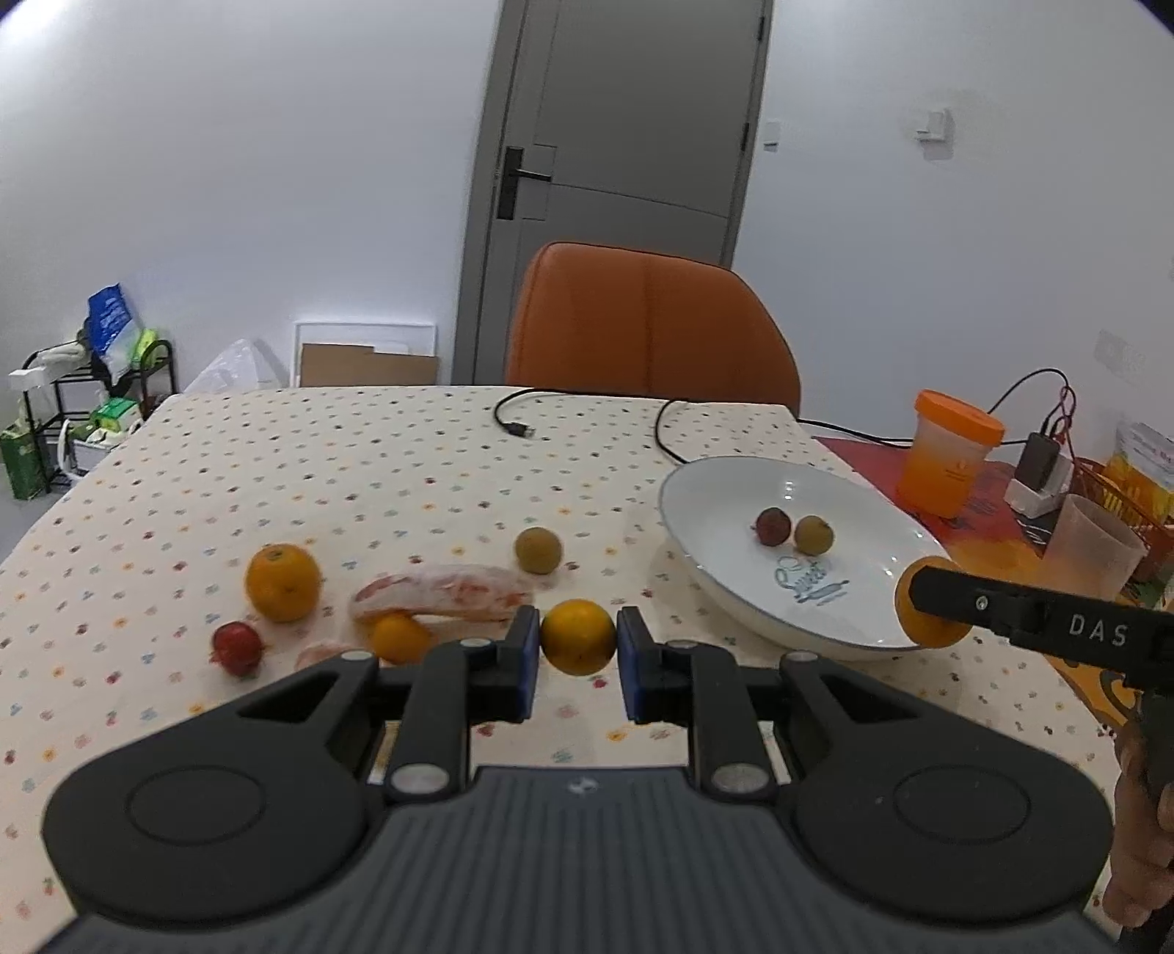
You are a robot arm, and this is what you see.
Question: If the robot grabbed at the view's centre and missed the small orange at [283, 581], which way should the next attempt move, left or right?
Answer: Left

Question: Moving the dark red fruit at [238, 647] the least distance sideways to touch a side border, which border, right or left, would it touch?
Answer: Left

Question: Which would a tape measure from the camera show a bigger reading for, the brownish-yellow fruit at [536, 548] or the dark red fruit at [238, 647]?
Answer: The brownish-yellow fruit

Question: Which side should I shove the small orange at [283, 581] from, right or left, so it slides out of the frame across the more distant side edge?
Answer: Left

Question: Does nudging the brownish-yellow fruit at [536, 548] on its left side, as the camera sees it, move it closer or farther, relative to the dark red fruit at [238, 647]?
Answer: Farther

